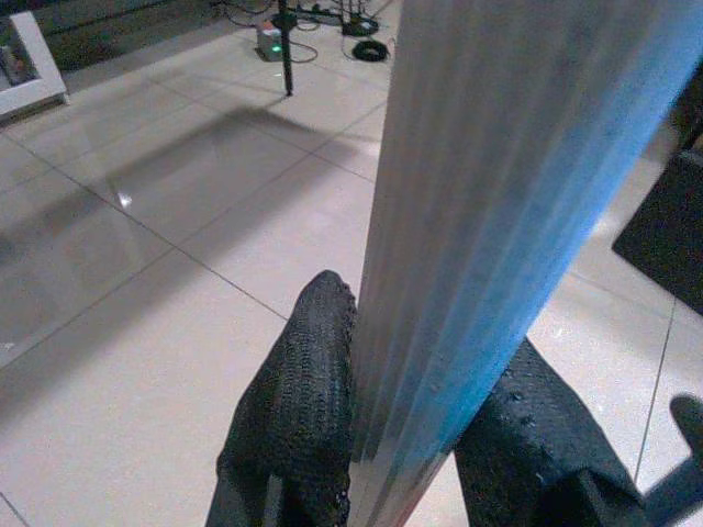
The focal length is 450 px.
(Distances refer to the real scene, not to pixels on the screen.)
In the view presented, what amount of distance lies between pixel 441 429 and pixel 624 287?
48.09 inches

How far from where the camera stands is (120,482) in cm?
75.5

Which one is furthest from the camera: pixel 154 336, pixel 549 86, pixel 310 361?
pixel 154 336

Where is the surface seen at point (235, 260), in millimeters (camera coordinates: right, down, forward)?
(-284, 0, 1081)

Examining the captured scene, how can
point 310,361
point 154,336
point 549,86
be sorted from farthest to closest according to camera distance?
point 154,336 → point 310,361 → point 549,86

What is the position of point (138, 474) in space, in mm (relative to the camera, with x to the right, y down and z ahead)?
(-368, 370, 764)

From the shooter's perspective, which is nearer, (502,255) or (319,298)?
(502,255)

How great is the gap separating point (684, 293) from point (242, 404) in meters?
1.268

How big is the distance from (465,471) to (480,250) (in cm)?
4.1

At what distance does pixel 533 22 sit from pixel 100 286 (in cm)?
113.6

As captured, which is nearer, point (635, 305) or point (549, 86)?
point (549, 86)

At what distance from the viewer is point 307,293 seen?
8.5 centimetres

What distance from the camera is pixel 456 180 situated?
0.162ft

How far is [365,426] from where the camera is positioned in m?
0.070

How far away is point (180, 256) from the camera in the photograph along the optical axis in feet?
3.545

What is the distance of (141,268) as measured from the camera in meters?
1.048

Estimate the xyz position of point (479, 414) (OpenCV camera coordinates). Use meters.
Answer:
(0.019, 0.023, 0.066)

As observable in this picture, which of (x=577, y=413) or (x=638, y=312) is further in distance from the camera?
(x=638, y=312)

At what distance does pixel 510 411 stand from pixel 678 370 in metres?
1.133

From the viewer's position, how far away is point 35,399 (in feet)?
2.762

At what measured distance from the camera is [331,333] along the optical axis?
0.236 feet

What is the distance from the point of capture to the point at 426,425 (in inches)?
2.49
